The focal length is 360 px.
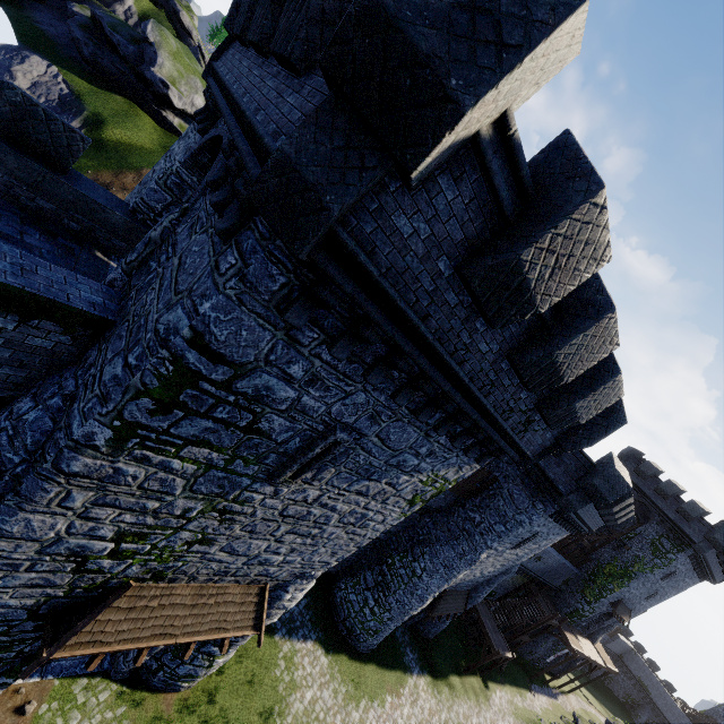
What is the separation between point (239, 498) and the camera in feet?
24.9

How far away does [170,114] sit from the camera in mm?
40438

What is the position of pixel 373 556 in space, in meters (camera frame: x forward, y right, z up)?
(22.47, 0.74, -12.04)

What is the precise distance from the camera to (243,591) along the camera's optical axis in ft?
34.7

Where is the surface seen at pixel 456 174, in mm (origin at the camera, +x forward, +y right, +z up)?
(3941, 1028, 2038)

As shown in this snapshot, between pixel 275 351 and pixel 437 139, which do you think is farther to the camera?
pixel 275 351

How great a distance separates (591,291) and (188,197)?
940 centimetres

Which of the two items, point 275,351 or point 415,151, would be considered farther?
point 275,351

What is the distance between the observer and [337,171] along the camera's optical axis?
3.55m

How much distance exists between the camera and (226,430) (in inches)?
239

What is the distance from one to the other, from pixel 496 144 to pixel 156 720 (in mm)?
17840

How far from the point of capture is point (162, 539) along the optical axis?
7582mm

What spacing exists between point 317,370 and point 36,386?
4.70m

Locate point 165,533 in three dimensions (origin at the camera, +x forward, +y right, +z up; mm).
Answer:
(7484, -4058, -3543)

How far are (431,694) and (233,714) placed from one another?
1543cm

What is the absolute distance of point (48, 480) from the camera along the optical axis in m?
5.48

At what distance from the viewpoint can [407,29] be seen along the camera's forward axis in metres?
2.98

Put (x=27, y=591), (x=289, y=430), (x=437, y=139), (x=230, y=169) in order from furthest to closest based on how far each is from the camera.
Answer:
(x=27, y=591), (x=289, y=430), (x=230, y=169), (x=437, y=139)

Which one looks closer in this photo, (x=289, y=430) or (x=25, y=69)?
(x=289, y=430)

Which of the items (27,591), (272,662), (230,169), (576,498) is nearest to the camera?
(230,169)

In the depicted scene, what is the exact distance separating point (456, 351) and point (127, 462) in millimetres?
5601

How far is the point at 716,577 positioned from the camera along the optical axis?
37562 millimetres

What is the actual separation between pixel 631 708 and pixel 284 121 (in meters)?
90.4
